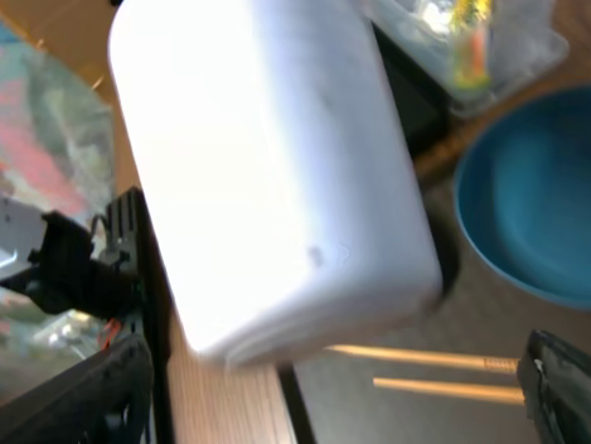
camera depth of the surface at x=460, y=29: 45.0 centimeters
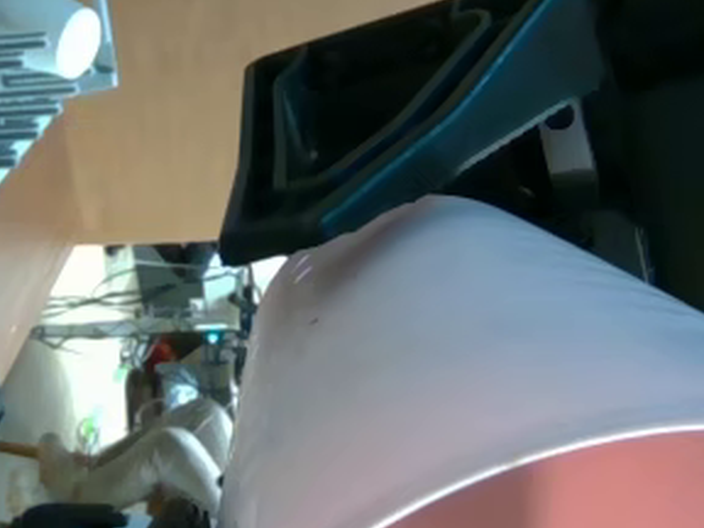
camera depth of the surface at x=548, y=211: 18.4 centimeters
